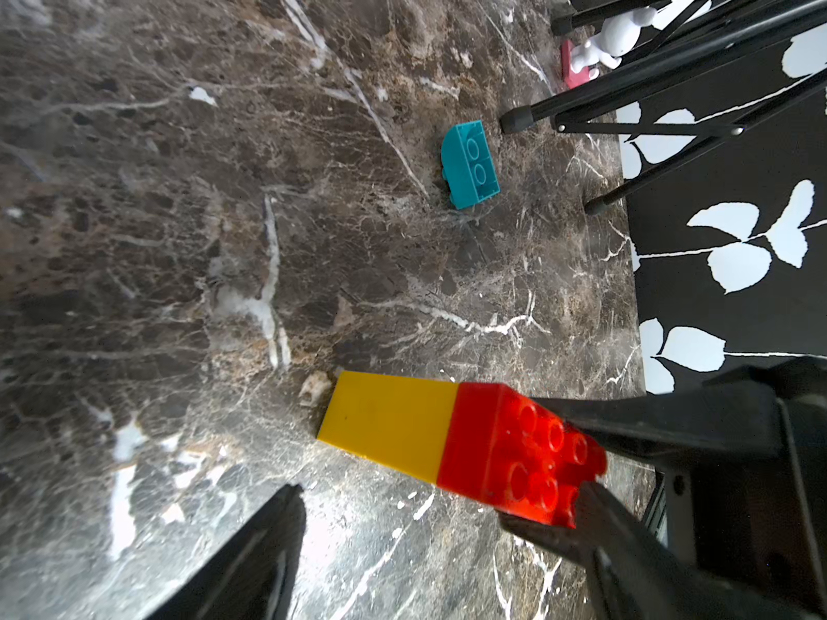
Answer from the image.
**What's the fingertip-to-target distance if the target is the tall yellow lego brick near <387, 420>, in centimeters?**
approx. 4.4 centimeters

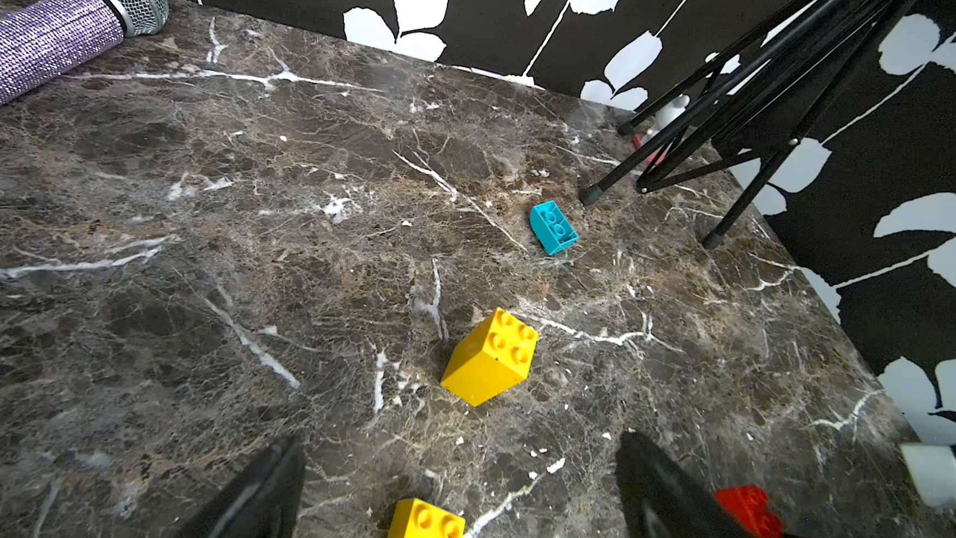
**What's the fingertip-to-target distance if the target is the glittery purple microphone near <23, 49>, in centimeters?**
approx. 38.1 centimeters

